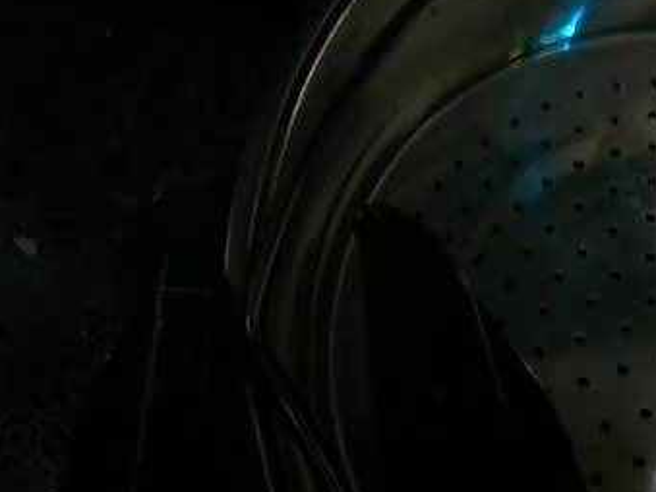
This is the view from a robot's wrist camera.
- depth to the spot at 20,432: 16.5 centimeters.
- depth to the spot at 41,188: 17.8 centimeters.
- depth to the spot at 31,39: 18.5 centimeters.
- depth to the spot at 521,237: 17.4 centimeters.
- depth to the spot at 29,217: 17.6 centimeters.
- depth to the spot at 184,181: 17.7 centimeters.
